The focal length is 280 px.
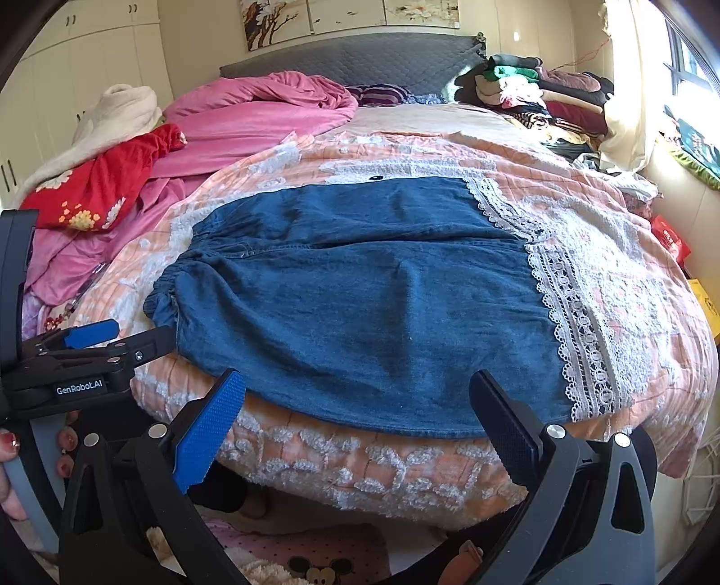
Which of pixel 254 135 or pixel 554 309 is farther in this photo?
pixel 254 135

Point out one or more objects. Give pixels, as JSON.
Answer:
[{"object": "white lace strip", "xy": [581, 324]}, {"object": "red flowered cloth", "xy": [99, 180]}]

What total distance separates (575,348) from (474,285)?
0.115 metres

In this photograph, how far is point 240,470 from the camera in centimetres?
22.0

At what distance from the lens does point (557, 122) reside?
43.29 inches

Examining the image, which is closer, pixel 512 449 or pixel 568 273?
pixel 512 449

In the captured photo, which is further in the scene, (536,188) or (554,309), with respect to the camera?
(536,188)

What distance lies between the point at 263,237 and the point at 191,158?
19.14 inches

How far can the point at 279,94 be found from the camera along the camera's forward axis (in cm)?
73.5

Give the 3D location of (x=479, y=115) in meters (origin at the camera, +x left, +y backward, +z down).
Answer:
(-0.612, -1.067, -0.902)

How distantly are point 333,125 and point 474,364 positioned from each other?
107.3 cm

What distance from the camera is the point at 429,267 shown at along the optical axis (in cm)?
26.5

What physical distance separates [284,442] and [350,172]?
47.5 centimetres

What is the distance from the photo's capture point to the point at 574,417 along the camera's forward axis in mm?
143

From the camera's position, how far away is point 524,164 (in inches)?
19.95

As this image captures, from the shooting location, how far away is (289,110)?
0.768m

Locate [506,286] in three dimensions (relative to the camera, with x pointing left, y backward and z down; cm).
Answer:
(-14.4, -23.9, -0.9)

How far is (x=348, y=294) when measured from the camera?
253 millimetres
